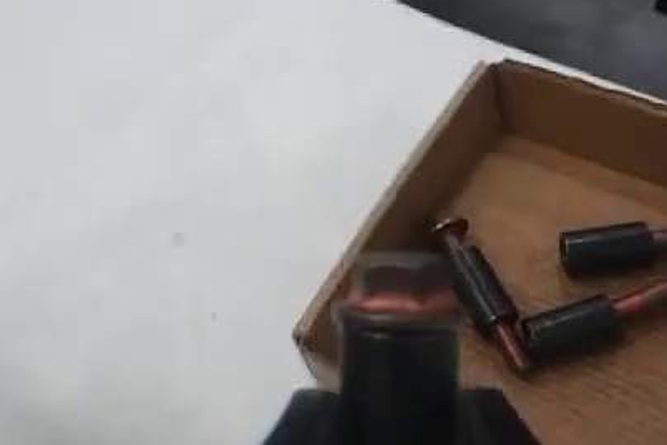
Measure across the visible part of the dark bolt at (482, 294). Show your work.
Real size ≈ 7.1 cm
Endpoints: (440, 221), (526, 371)
Size in pixels = √((526 - 440)² + (371 - 221)²) = 173 px
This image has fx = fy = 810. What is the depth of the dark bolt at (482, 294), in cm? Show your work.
Distance from the camera = focal length · real size / size in pixels = 810 · 7.1 / 173 = 33.2 cm
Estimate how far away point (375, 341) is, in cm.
11.0
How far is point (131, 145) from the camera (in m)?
0.401
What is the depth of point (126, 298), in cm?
34.9
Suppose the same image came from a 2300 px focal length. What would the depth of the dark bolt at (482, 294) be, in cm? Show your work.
Distance from the camera = focal length · real size / size in pixels = 2300 · 7.1 / 173 = 94.4 cm
